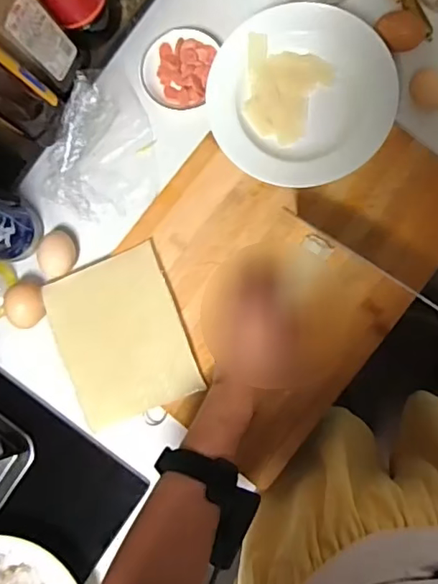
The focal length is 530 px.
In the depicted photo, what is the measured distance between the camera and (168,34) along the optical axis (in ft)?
2.121

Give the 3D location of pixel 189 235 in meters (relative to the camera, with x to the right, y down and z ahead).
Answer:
(-0.031, -0.065, 0.619)

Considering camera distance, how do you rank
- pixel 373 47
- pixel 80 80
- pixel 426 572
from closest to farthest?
1. pixel 426 572
2. pixel 373 47
3. pixel 80 80

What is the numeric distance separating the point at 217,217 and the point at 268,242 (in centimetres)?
6.8

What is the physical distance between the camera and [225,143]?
597 mm

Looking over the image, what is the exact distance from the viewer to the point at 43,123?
0.625 m

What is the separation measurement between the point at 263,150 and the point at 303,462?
35.4 centimetres

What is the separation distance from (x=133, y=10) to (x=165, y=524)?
1.929ft

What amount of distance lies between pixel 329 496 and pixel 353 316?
7.69 inches

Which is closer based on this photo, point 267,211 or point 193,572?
point 193,572

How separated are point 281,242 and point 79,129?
270mm

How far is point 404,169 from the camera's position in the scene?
0.566 meters

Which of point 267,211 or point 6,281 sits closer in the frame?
point 267,211

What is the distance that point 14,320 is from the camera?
24.81 inches

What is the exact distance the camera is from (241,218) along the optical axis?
606 mm

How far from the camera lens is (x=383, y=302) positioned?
1.866ft

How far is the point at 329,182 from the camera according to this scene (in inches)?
23.07

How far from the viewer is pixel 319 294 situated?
0.575 m

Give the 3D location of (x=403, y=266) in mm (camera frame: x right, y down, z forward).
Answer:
(203, -28, 558)

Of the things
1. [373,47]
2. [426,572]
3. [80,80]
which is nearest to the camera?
[426,572]

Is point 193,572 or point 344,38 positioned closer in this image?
point 193,572

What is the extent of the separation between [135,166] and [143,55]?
0.136 metres

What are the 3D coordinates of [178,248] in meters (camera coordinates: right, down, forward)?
(-0.044, -0.051, 0.620)
